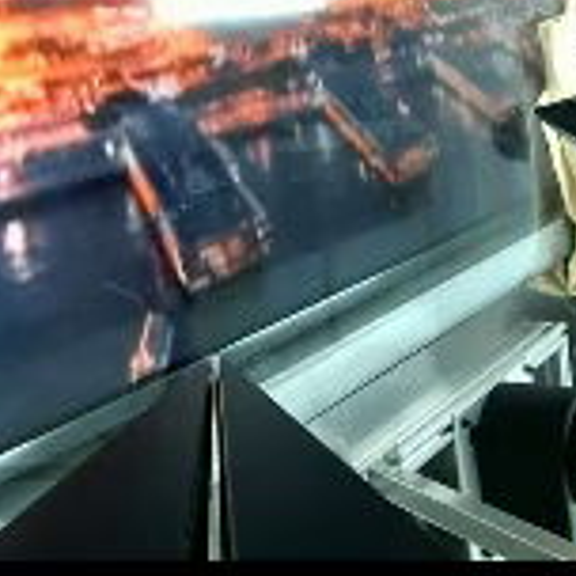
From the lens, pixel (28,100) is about 408 mm away.
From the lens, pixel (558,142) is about 909 mm away.
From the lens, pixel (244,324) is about 540 mm away.
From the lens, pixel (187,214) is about 497 mm away.
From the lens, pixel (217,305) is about 519 mm away.
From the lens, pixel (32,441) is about 417 mm away.
